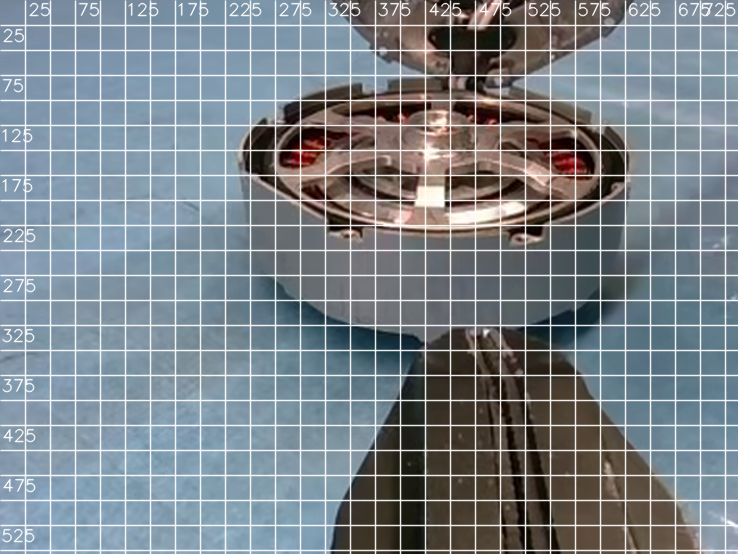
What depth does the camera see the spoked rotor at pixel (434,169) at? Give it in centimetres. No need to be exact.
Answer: 18 cm
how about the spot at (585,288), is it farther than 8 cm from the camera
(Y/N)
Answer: Y
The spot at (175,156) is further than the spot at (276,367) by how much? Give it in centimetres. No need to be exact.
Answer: 9 cm
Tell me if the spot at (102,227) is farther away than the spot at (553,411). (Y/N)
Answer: Y
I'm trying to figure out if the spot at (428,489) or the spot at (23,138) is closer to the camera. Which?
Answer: the spot at (428,489)
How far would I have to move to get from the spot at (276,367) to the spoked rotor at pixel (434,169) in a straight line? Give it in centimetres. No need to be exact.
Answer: 6 cm
